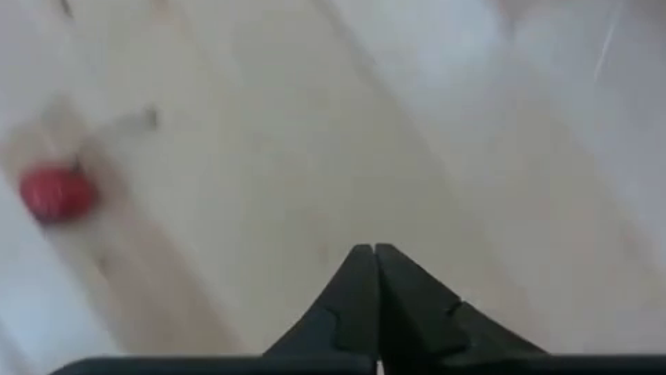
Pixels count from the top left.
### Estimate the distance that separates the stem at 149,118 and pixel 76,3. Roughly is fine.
Approx. 2 inches

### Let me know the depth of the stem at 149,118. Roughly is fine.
Approx. 6 inches

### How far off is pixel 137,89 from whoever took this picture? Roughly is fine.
Approx. 6 inches

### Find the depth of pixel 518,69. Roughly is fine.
Approx. 6 inches

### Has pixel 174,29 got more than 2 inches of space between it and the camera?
Yes

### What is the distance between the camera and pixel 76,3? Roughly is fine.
Approx. 6 inches

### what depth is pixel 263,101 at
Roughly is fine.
Approx. 6 inches

